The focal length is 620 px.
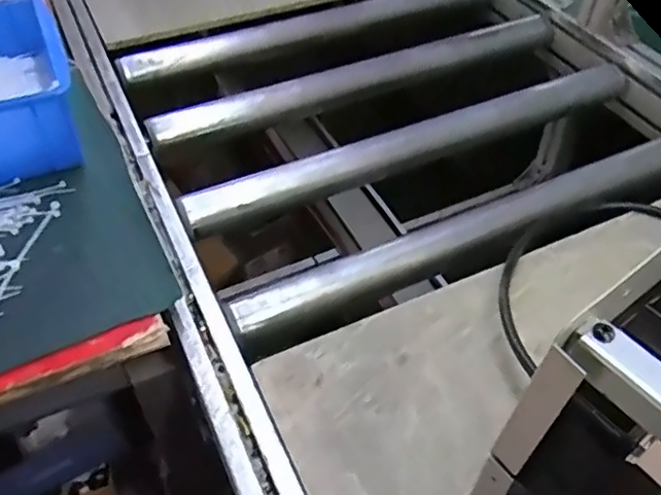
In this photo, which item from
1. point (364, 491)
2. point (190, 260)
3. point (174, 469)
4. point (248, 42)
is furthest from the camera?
point (248, 42)

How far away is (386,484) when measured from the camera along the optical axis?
0.419 meters

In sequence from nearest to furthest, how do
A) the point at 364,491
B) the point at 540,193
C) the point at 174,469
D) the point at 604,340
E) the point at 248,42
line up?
the point at 604,340, the point at 364,491, the point at 540,193, the point at 174,469, the point at 248,42

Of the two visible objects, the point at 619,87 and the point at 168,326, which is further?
the point at 619,87

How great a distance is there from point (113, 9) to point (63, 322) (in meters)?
0.691

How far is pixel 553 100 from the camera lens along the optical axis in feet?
2.508

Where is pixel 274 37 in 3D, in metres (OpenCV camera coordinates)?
(-0.079, -0.295, 0.869)

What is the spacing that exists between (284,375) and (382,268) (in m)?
0.155

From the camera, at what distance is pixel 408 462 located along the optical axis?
0.428m

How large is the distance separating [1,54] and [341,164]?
376 millimetres

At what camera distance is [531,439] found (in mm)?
241

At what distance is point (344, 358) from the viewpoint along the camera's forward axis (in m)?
0.484

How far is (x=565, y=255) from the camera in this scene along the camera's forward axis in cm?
58.4

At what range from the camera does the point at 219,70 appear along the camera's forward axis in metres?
0.859

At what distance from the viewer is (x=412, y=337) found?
19.57 inches

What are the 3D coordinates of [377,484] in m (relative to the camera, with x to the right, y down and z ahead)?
(0.032, 0.163, 0.420)

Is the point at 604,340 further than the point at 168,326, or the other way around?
the point at 168,326

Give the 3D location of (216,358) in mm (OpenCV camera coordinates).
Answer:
(-91, 89, 494)

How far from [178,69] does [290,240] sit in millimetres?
407

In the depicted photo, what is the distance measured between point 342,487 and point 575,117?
74.3 centimetres

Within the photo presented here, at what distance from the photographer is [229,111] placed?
0.749 metres

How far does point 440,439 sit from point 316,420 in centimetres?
9.1
